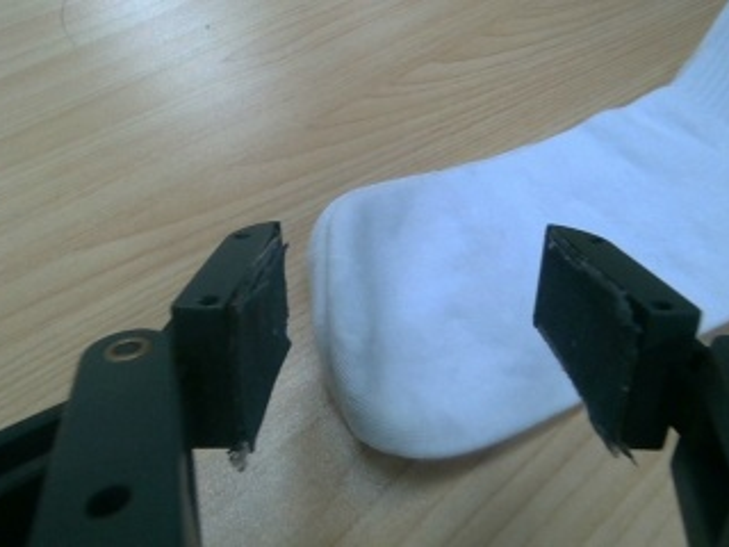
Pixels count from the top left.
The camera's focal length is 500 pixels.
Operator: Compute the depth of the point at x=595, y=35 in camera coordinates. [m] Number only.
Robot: 0.214
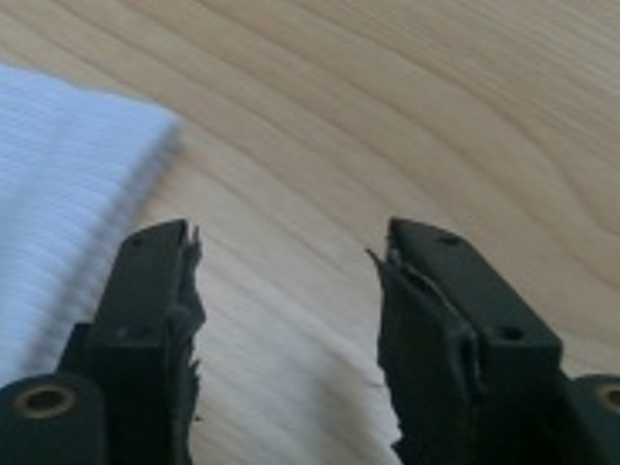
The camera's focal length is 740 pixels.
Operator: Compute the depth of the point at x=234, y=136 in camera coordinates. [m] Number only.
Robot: 0.153
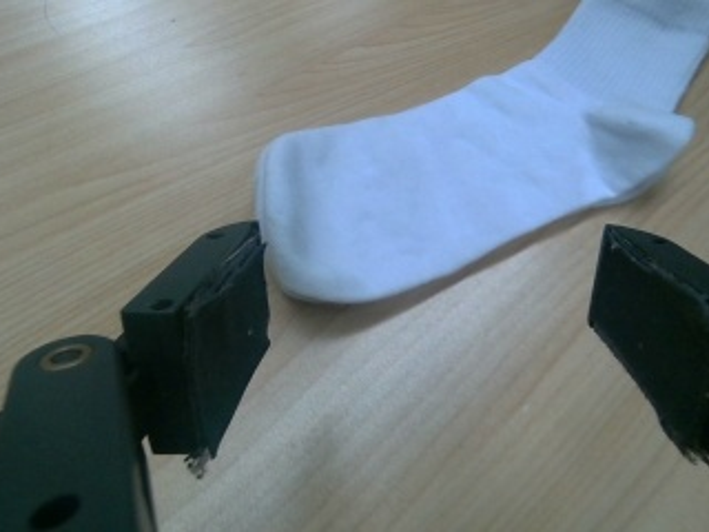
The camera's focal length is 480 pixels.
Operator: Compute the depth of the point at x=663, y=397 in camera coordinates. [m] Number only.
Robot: 0.081
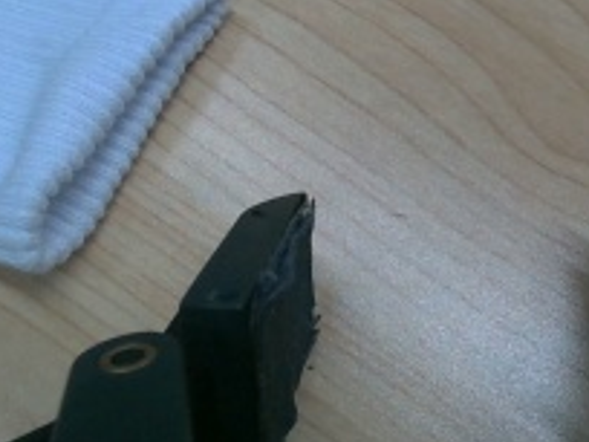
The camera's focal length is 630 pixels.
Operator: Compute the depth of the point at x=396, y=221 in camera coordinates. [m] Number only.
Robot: 0.117
